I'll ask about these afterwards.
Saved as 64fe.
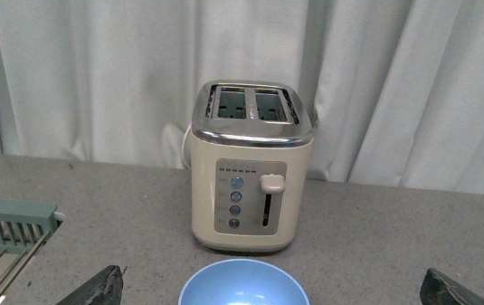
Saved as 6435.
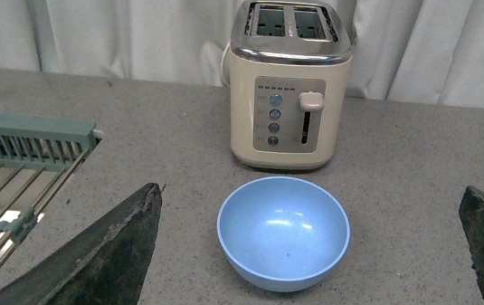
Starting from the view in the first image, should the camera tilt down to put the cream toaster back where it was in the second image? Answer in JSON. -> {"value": "yes"}
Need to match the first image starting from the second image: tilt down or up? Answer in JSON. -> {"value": "up"}
